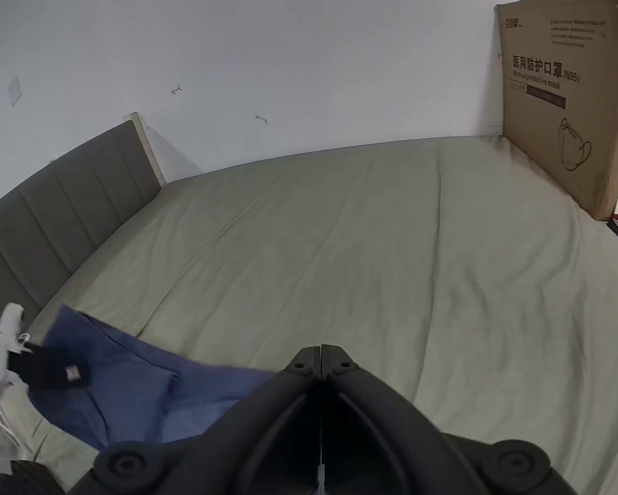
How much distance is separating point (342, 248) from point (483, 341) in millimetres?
296

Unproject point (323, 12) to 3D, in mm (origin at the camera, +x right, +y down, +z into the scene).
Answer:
(43, -788, 720)

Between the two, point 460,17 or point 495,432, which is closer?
point 495,432

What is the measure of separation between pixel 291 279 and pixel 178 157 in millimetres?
1007

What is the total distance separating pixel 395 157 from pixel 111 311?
885mm

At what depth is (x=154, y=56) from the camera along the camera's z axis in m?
0.872

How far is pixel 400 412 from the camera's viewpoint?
0.212 feet

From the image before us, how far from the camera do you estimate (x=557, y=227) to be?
1.343ft

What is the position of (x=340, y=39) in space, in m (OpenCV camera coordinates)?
(0.104, -0.706, 0.775)

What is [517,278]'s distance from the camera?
357 millimetres

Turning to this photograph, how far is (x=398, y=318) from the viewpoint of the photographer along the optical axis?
369 mm

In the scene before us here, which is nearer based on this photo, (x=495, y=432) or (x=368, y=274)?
(x=495, y=432)

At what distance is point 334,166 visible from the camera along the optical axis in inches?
33.69

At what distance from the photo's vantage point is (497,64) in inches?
27.69

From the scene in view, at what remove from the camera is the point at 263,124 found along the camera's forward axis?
101.8 centimetres

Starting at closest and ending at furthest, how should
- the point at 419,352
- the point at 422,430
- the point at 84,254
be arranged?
1. the point at 422,430
2. the point at 419,352
3. the point at 84,254

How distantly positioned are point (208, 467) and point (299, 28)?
1077 millimetres

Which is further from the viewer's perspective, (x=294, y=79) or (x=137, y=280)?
(x=294, y=79)

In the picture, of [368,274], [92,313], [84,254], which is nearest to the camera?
[368,274]

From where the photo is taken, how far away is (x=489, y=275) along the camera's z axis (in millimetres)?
381

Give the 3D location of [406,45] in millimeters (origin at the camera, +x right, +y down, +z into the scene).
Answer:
(330, -682, 749)

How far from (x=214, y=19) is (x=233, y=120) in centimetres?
42.0

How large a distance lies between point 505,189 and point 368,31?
67.6cm
